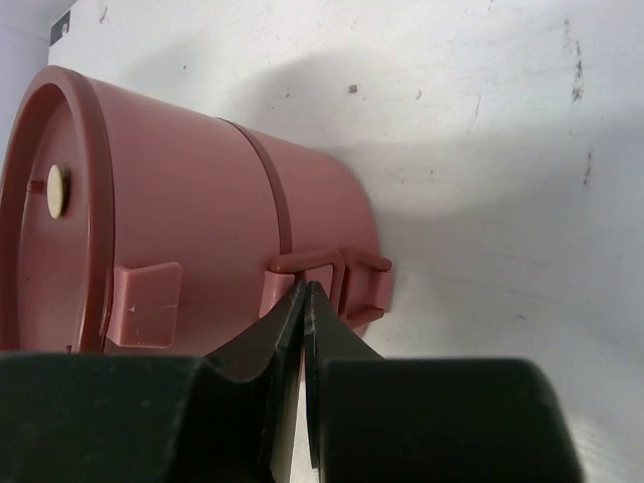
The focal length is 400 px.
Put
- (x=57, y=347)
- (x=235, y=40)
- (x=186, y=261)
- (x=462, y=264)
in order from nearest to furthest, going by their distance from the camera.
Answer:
(x=186, y=261), (x=57, y=347), (x=462, y=264), (x=235, y=40)

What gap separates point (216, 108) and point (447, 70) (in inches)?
7.82

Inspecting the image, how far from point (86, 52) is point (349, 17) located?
1.648 feet

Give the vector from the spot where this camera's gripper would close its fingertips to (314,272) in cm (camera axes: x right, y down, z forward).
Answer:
(0.3, -0.7, 0.5)

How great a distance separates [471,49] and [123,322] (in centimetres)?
17.9

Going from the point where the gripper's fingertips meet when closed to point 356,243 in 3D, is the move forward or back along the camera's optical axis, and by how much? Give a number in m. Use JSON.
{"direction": "forward", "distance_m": 0.033}

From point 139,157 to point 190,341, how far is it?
0.199 feet

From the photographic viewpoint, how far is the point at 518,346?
0.518 ft

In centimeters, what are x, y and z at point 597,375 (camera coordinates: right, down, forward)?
(9.9, 4.6, 14.0)

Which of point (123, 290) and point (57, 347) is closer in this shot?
point (123, 290)

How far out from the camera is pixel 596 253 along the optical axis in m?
0.142

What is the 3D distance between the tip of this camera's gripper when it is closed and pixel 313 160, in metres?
0.068

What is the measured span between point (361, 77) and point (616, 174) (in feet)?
0.441

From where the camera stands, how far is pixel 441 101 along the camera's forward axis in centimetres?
18.6

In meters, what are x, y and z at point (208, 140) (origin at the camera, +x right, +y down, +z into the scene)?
(-0.041, -0.039, 0.142)

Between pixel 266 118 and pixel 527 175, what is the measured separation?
179mm

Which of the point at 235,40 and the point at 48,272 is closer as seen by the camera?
the point at 48,272

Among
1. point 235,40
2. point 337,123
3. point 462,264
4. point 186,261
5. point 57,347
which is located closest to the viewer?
point 186,261

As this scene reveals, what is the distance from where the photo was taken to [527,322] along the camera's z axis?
15.6 centimetres

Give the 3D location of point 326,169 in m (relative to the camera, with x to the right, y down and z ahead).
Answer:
(0.002, -0.037, 0.188)

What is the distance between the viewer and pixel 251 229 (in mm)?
139

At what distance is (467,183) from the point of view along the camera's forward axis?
176mm

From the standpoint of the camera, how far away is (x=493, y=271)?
0.166 m

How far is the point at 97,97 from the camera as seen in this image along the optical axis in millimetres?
120

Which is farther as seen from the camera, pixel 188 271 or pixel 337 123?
pixel 337 123

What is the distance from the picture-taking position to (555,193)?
152mm

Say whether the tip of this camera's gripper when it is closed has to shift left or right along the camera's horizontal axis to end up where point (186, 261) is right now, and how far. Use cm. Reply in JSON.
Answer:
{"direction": "left", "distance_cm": 3.6}
